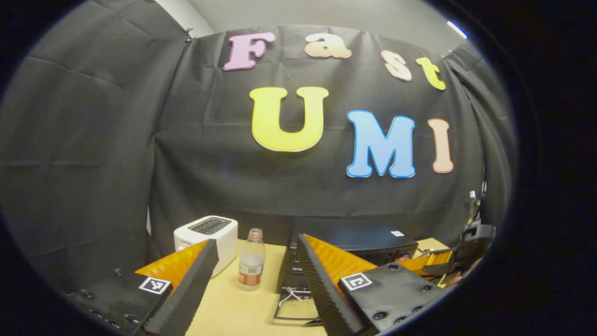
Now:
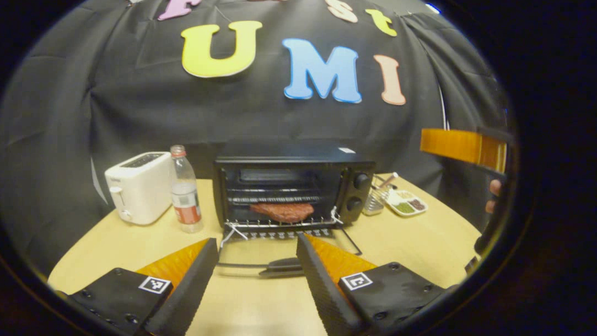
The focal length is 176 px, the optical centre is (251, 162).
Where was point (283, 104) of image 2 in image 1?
[344, 181]
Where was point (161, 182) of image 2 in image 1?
[226, 248]
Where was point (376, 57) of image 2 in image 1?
[430, 122]
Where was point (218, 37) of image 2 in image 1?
[286, 103]
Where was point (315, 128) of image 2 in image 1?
[370, 204]
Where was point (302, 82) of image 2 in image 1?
[363, 160]
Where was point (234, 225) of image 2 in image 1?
[292, 291]
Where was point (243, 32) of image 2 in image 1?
[311, 101]
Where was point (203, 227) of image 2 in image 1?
[260, 287]
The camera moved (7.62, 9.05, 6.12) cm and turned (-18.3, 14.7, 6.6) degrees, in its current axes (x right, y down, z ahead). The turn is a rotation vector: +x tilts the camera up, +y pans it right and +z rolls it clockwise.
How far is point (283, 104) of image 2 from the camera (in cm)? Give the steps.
In image 1: (344, 181)
Lens distortion: too large to triangulate
Depth by eye ~ 64.1 cm
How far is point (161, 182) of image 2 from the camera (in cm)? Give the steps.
In image 1: (226, 248)
Lens distortion: too large to triangulate
Depth by eye ~ 46.6 cm
